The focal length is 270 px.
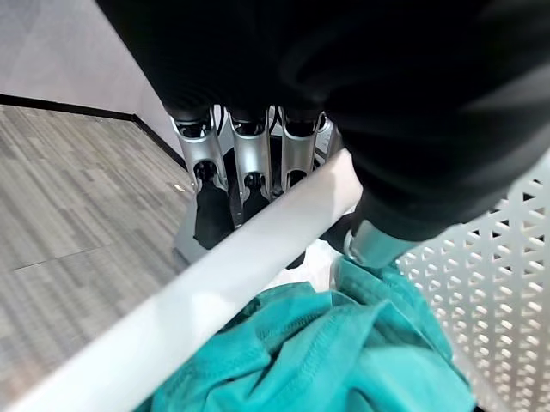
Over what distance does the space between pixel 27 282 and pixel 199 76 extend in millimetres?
918

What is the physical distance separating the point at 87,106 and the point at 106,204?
0.91 meters

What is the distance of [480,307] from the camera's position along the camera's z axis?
0.23 meters

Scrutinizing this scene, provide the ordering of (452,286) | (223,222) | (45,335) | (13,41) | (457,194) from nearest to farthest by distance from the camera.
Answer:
(457,194), (223,222), (452,286), (45,335), (13,41)

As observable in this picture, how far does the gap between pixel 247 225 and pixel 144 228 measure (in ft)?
3.59

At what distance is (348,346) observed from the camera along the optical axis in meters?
0.12

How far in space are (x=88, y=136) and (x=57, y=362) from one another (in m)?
1.06

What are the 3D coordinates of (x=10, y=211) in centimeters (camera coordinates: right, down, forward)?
(-83.1, -2.8, 81.4)

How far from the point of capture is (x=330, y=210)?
0.371 feet

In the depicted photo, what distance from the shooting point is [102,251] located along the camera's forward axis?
89.2cm

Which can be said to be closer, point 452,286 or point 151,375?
point 151,375

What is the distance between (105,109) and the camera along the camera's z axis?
1.64m

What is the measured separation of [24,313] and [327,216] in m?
0.86

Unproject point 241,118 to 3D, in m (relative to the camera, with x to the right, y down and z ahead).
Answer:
(-0.016, -0.041, 0.106)

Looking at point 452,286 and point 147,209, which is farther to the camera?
point 147,209

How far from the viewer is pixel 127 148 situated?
4.591 feet

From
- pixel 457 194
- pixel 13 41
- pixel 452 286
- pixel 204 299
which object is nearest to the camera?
pixel 457 194

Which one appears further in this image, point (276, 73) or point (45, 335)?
point (45, 335)

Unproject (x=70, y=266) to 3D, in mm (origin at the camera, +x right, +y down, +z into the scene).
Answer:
(-629, 137, 799)

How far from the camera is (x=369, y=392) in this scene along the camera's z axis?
0.11 meters

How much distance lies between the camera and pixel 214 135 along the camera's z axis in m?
0.12

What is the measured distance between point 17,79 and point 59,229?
0.93 m

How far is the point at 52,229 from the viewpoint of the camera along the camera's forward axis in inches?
33.41
